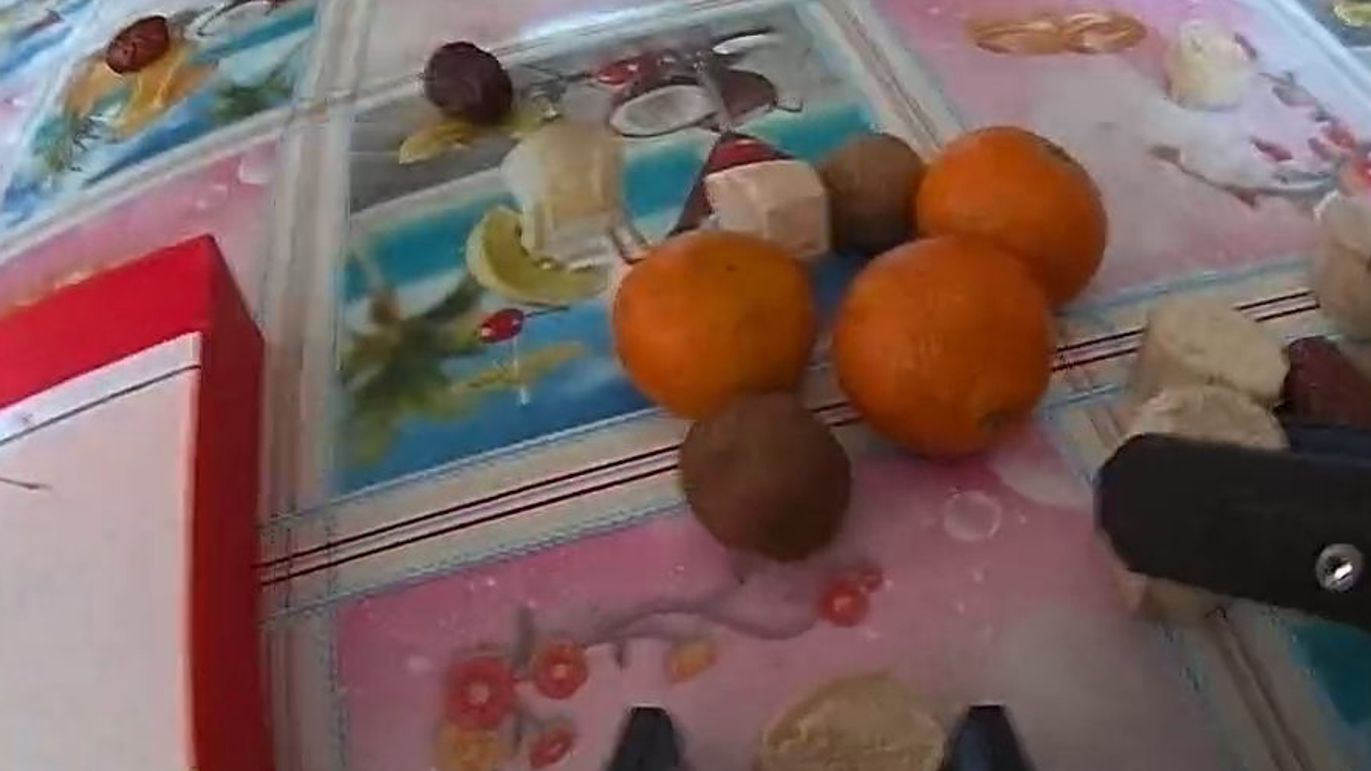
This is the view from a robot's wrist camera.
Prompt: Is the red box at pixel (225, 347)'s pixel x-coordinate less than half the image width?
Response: yes

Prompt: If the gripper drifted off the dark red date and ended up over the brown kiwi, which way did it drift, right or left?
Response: left

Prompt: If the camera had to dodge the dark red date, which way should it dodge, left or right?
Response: left

